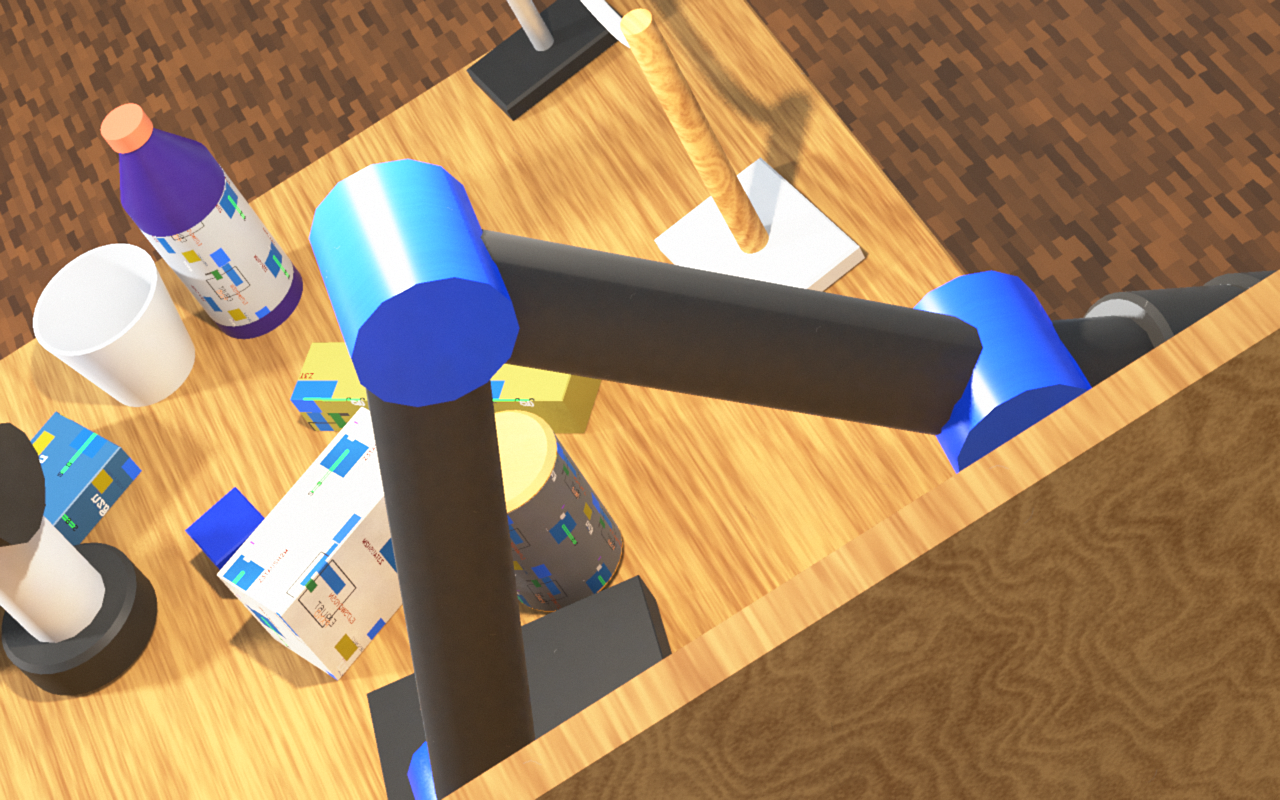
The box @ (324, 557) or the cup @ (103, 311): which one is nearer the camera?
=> the box
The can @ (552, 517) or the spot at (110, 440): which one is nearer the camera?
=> the can @ (552, 517)
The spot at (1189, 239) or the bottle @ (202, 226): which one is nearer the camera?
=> the bottle @ (202, 226)
